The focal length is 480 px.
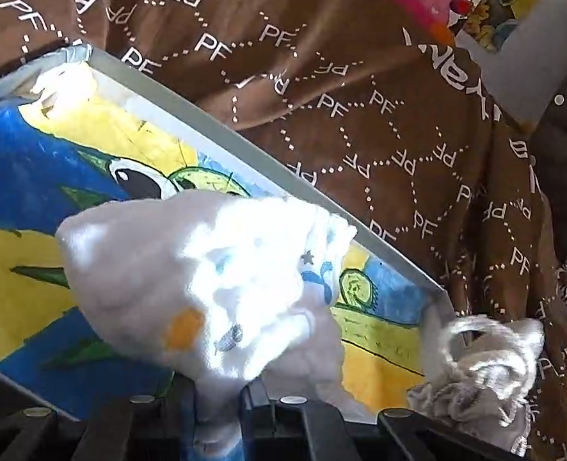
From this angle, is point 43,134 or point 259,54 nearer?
point 43,134

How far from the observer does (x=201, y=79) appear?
1.305 ft

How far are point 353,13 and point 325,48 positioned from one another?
0.086 metres

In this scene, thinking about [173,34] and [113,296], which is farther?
[173,34]

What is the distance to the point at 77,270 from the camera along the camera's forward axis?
0.438 ft

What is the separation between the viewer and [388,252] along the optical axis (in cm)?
38.3

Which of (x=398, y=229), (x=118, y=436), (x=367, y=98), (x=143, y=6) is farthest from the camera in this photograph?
(x=367, y=98)

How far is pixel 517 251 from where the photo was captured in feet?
1.527

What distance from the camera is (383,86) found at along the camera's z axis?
20.92 inches

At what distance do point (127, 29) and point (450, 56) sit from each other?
1.466ft

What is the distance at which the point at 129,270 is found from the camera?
0.134 m

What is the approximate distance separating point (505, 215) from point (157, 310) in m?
0.460

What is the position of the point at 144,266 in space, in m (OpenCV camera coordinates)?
(-0.040, 0.010, 0.134)

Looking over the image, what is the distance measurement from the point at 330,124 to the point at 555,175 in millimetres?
492

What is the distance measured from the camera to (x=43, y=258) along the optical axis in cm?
19.6

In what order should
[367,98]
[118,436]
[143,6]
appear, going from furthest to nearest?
[367,98]
[143,6]
[118,436]

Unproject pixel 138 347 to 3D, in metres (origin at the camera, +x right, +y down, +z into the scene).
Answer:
(-0.042, 0.034, 0.132)

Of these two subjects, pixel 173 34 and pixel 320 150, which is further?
pixel 320 150

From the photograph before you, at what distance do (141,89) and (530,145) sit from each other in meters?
0.726

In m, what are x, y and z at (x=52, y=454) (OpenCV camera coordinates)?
(-0.043, 0.042, 0.076)

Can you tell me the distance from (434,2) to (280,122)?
0.722 metres

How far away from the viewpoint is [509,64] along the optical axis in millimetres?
992

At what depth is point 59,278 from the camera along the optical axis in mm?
194
